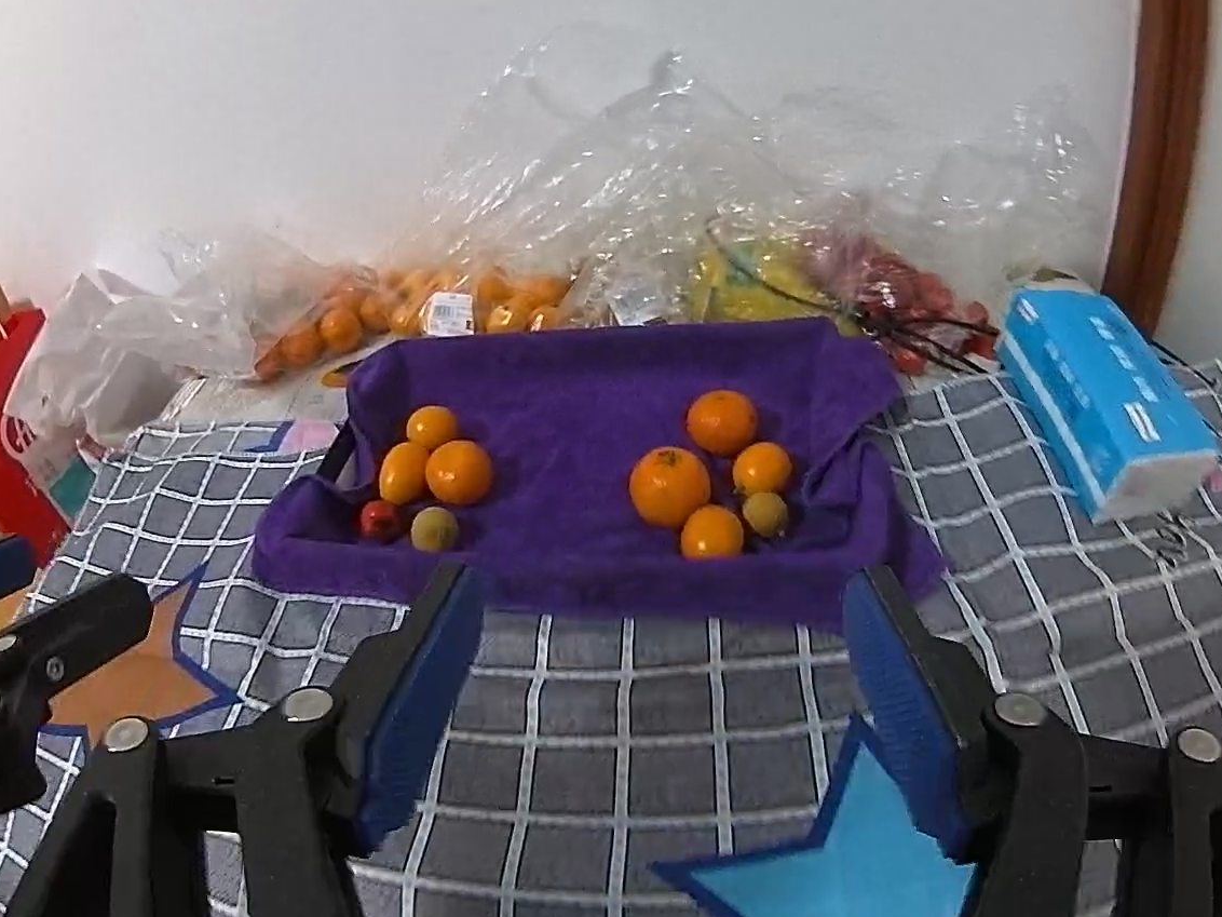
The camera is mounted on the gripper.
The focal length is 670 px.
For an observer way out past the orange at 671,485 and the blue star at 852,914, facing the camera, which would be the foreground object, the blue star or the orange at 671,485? the orange
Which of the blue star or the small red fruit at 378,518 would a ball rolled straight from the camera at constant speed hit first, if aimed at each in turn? the blue star
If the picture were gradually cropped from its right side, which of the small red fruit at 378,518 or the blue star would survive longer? the small red fruit
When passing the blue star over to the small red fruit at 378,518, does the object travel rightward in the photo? no
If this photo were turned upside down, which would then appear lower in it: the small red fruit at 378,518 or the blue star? the small red fruit
